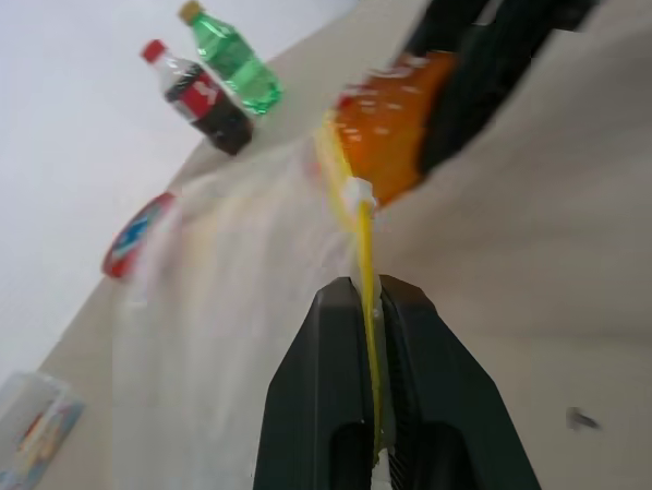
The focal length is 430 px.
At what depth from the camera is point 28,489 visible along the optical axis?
324 mm

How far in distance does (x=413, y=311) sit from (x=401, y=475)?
2.6 centimetres

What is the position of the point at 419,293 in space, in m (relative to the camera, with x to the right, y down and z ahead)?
(0.018, 0.009, 0.082)

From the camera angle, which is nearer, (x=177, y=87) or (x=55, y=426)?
(x=55, y=426)

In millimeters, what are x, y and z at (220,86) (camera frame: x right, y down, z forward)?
(-125, -188, 508)

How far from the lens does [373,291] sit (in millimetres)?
87

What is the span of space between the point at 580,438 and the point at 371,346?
3.00 inches

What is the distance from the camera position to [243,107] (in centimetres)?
58.1

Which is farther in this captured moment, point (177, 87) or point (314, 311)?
point (177, 87)

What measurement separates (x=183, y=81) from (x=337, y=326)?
48.3 cm

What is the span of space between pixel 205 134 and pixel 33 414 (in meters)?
0.344

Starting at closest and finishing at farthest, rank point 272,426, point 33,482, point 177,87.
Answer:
point 272,426
point 33,482
point 177,87

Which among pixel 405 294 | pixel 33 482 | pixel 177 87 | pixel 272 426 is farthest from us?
pixel 177 87

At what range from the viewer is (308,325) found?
0.074 m

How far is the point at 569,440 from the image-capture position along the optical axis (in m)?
0.113

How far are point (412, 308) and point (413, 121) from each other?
0.089m

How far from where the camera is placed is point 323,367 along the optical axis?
0.065 m

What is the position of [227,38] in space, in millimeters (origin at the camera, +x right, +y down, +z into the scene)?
(-119, -249, 516)

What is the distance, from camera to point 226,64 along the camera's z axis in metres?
0.527

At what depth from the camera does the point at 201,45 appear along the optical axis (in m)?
0.524

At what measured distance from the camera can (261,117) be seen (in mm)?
567

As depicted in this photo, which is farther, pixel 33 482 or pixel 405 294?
pixel 33 482
